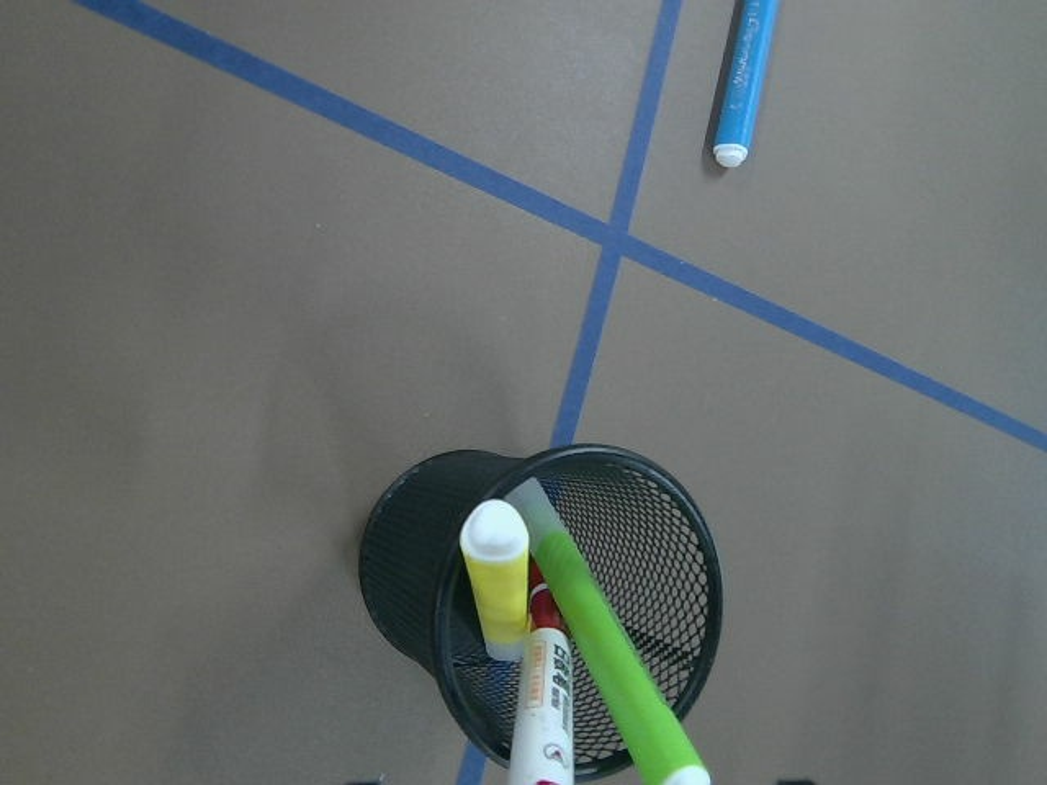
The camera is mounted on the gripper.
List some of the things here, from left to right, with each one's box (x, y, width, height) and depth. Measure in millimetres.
1. black mesh pen holder: [360, 445, 361, 335], 254 mm
2. yellow marker: [460, 500, 68, 161], 178 mm
3. green marker: [506, 478, 204, 307], 161 mm
4. red and white marker: [509, 559, 65, 226], 166 mm
5. blue marker: [713, 0, 66, 168], 343 mm

